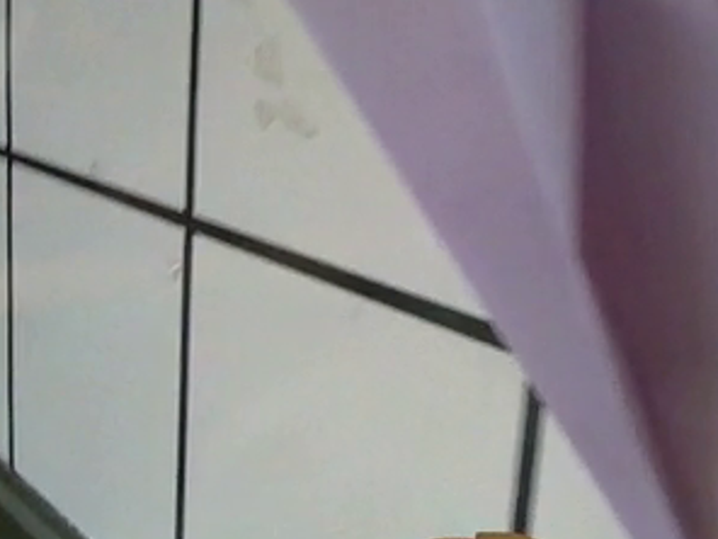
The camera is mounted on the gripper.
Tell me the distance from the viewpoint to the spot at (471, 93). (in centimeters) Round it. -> 15 centimeters, roughly.
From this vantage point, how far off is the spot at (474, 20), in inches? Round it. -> Depth: 6 inches.
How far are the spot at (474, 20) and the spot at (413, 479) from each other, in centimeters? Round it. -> Roughly 8 centimeters in a straight line.
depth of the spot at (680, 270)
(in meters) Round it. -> I'd say 0.12 meters.
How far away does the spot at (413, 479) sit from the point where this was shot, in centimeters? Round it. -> 17 centimeters, roughly.
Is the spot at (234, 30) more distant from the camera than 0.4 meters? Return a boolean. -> False
